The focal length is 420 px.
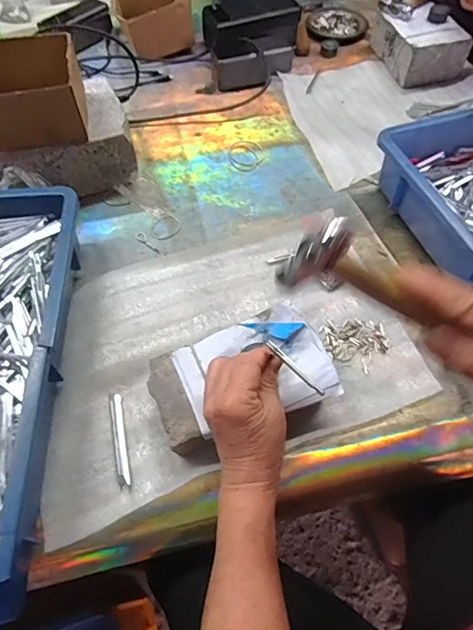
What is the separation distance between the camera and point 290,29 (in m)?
0.711

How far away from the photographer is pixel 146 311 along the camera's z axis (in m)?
0.460

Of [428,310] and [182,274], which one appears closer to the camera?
[428,310]

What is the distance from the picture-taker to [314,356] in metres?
0.406

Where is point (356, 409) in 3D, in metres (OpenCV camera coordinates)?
(0.119, 0.094, 0.422)

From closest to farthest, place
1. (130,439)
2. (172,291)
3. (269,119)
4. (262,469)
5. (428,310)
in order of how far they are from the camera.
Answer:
(428,310) < (262,469) < (130,439) < (172,291) < (269,119)

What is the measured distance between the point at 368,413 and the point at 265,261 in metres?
0.210

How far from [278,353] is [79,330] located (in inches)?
9.03

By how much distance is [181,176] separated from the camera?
59.5cm

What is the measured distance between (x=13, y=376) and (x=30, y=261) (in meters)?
0.126

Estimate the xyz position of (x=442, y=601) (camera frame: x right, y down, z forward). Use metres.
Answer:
(0.200, 0.279, 0.413)

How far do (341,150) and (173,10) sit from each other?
376mm

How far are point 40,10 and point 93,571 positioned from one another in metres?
0.982

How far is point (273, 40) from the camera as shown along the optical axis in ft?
2.282

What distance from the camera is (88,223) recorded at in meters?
0.550

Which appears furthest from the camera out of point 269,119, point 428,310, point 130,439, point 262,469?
point 269,119

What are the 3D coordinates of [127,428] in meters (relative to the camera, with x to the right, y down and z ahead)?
(-0.106, 0.111, 0.405)

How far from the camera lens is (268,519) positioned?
30.4cm

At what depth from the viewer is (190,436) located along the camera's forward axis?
14.34 inches

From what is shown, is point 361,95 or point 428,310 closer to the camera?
point 428,310

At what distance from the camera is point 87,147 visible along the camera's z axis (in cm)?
52.0

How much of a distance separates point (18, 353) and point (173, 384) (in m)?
0.158

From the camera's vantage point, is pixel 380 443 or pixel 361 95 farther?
pixel 361 95
